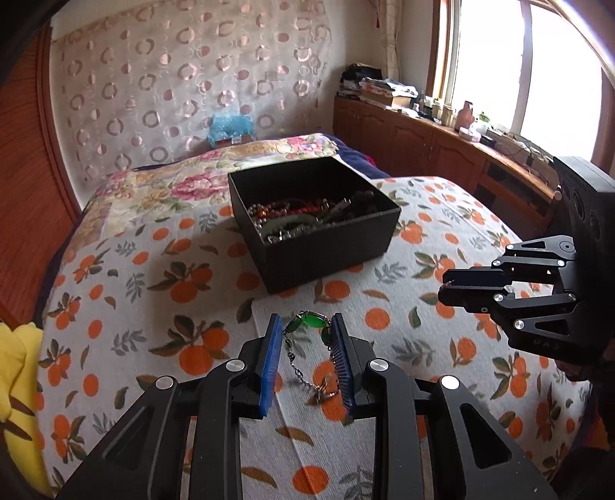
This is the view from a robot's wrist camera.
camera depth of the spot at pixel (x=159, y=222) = 25 cm
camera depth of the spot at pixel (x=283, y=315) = 18 cm
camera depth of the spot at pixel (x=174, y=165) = 107 cm
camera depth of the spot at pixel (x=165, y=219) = 26 cm
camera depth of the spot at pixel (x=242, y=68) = 135 cm
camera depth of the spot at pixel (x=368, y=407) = 7 cm
